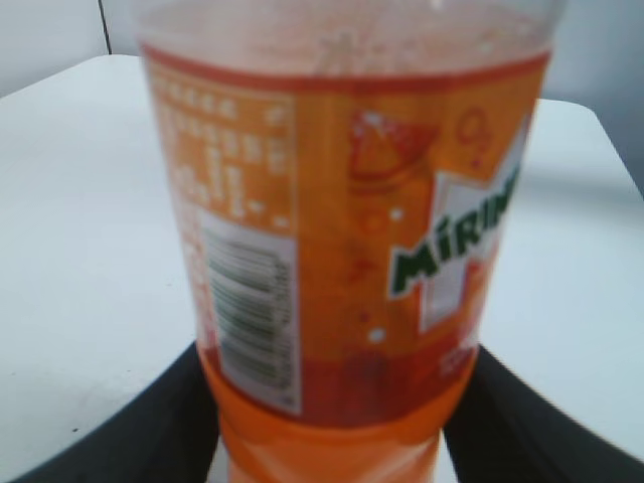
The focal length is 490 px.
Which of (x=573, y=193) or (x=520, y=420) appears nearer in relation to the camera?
(x=520, y=420)

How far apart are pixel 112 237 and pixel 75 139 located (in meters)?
0.162

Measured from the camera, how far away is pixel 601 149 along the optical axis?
42.3 centimetres

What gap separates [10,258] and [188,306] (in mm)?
113

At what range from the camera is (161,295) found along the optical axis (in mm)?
264

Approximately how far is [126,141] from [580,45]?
44.2cm

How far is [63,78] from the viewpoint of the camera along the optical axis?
552mm

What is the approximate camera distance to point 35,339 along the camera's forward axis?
0.235 metres

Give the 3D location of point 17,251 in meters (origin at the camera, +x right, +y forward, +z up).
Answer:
(-0.177, 0.290, -0.015)

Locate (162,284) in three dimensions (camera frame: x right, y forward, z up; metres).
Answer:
(-0.087, 0.272, -0.032)

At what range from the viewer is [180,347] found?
9.21 inches

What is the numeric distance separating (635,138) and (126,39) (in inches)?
24.98

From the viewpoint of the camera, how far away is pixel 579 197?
355mm

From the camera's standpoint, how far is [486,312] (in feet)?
0.839

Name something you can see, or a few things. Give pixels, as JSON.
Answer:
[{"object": "label", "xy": [342, 253]}]

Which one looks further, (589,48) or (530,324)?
(589,48)

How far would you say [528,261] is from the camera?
29.3 centimetres

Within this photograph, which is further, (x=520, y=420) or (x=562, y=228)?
(x=562, y=228)
